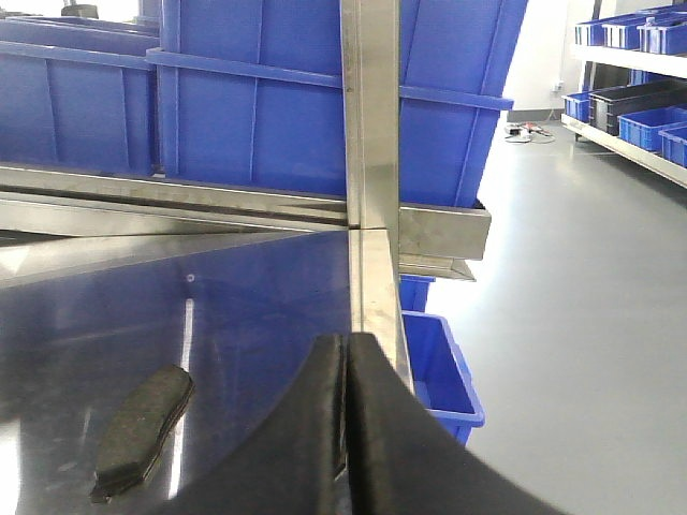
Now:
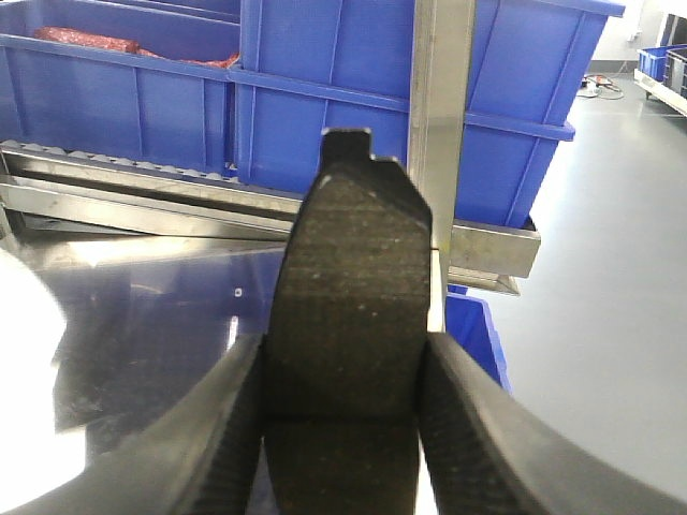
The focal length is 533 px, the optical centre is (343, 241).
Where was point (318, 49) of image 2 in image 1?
[243, 27]
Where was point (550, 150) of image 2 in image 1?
[491, 124]
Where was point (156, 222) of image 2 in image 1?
[71, 222]
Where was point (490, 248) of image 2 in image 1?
[440, 230]
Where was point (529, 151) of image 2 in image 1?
[470, 124]
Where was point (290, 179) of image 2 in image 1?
[223, 172]
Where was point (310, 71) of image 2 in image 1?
[237, 50]
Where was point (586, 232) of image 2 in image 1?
[535, 260]
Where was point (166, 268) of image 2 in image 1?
[79, 263]
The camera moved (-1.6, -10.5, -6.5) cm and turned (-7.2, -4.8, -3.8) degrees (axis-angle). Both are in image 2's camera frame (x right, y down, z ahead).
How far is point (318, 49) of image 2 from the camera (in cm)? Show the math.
Same point in image 1: (243, 27)
Lens distortion: small
Corrected for the turn = (243, 27) rotated by (7.2, 4.8, 3.8) degrees = (301, -57)
Shift in y = -57 - 49 = -106 px
Pixels from centre = -57 - 241 = -298 px
Depth = (focal length * move down - pixels from centre * move ahead) / shift = (533 * (-10.5) - (-298) * (-6.5)) / (-106) = (-5596.5 - 1937) / (-106) = -7533.5 / (-106) = 71.1 cm
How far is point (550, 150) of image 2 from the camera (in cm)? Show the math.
Same point in image 1: (491, 124)
Lens distortion: small
Corrected for the turn = (491, 124) rotated by (7.2, 4.8, 3.8) degrees = (557, 59)
Shift in y = 59 - 150 = -91 px
Pixels from centre = 59 - 241 = -182 px
Depth = (focal length * move down - pixels from centre * move ahead) / shift = (533 * (-10.5) - (-182) * (-6.5)) / (-91) = (-5596.5 - 1183) / (-91) = -6779.5 / (-91) = 74.5 cm
